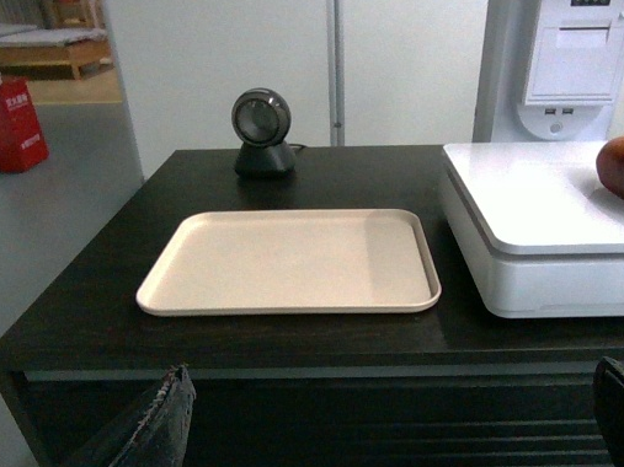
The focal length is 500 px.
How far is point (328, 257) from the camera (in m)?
0.563
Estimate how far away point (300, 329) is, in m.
0.454
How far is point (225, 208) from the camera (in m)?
0.694
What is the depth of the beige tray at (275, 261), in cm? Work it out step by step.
Actual size ≈ 30.0 cm
Opposite edges: (155, 264), (431, 259)
Size in pixels = √((431 - 155)² + (264 - 259)²) = 276 px
Distance from the camera = focal length × actual size / size in pixels = 500 × 30.0 / 276 = 54.3 cm
